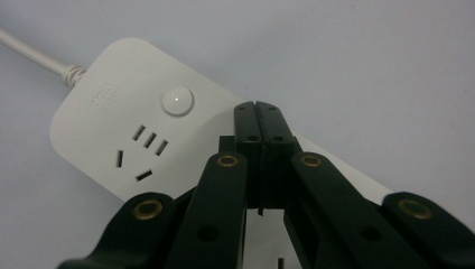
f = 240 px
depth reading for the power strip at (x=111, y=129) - 0.112 m.
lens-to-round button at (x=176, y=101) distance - 0.113 m.
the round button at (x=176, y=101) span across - 0.015 m.
